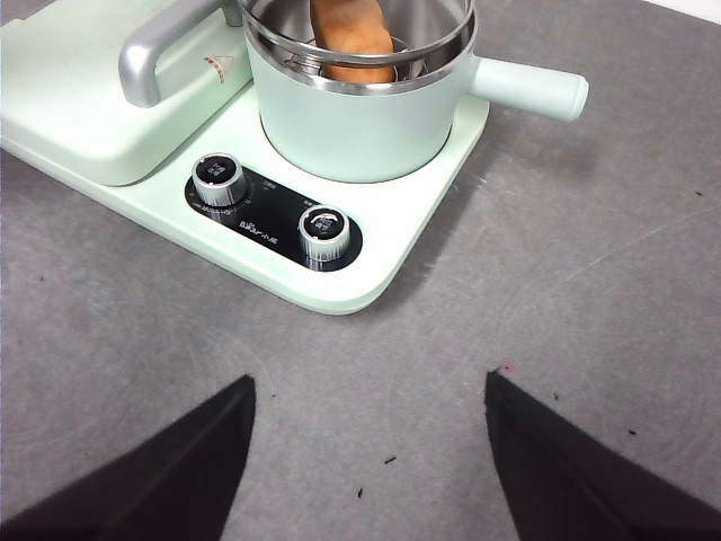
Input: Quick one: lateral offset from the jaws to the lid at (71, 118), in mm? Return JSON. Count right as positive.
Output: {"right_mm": -200}
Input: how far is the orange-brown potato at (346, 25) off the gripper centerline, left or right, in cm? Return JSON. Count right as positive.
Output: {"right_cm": -1.6}
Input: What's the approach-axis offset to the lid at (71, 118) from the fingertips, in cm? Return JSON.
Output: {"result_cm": 25.2}
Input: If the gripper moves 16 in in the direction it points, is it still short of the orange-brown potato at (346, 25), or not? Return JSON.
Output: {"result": false}
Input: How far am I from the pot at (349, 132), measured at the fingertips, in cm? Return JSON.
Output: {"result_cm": 23.9}
